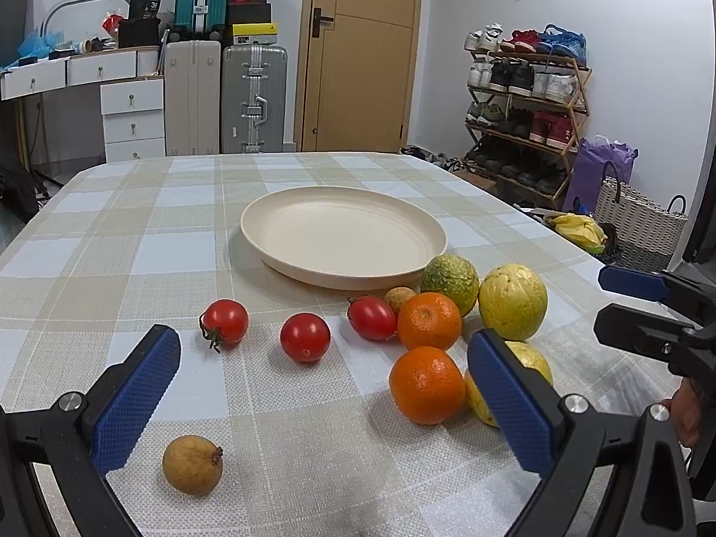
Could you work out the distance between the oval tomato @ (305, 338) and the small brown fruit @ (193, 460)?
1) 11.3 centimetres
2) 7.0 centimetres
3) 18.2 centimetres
1) 11.3 centimetres
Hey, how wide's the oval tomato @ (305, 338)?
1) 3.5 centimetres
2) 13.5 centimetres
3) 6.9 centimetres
1) 3.5 centimetres
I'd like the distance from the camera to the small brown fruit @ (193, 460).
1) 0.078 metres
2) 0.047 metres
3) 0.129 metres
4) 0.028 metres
3) 0.129 metres
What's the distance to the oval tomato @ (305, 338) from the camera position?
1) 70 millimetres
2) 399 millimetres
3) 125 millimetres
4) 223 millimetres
4) 223 millimetres
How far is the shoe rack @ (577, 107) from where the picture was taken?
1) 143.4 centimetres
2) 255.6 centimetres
1) 143.4 centimetres
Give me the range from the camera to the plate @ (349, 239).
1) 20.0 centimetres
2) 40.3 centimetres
2) 40.3 centimetres
